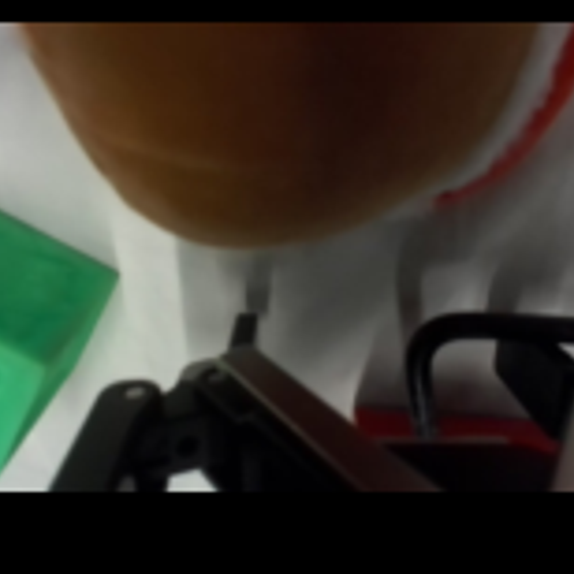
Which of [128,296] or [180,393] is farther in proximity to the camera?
[128,296]

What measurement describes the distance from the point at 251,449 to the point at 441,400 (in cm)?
11.3

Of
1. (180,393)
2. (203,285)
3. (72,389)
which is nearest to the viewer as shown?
(180,393)

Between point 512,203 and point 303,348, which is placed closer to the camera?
point 512,203

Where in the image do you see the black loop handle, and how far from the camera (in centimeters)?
[505,333], 13.3 centimeters

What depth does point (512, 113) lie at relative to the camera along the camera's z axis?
0.424ft

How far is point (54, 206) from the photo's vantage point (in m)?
0.155

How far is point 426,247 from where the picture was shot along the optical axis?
15.5 cm

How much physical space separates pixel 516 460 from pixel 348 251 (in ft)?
0.285

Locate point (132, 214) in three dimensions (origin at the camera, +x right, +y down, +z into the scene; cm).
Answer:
(-5.3, -2.5, 15.4)

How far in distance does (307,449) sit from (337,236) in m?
0.087

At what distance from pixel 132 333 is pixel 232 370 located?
0.281 feet

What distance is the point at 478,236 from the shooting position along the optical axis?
0.152 m

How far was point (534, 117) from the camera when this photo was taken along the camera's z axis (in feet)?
0.432

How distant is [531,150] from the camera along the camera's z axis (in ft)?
0.455

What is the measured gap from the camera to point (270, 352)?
0.583ft

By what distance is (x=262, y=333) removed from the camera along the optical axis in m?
0.174

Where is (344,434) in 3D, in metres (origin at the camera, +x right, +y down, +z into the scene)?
(0.010, 0.027, 0.083)
